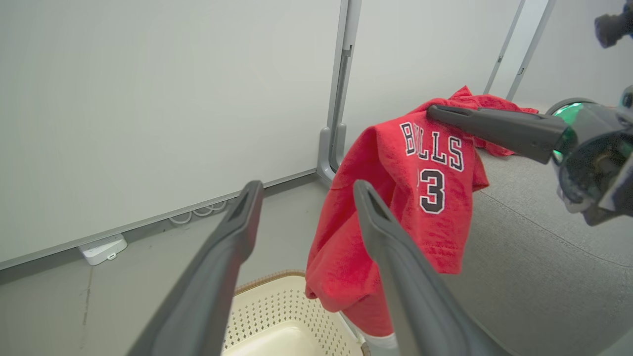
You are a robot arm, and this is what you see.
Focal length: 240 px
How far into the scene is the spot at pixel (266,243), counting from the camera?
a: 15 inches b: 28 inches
b
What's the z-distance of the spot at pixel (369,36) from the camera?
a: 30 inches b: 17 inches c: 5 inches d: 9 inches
a
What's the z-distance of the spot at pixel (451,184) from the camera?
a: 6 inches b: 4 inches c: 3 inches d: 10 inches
a
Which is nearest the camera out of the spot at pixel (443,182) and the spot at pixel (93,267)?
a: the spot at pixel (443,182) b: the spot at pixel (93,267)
a
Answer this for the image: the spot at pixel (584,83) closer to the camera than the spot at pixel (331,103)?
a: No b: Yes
a
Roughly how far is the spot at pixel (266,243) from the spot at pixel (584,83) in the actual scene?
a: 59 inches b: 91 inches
a
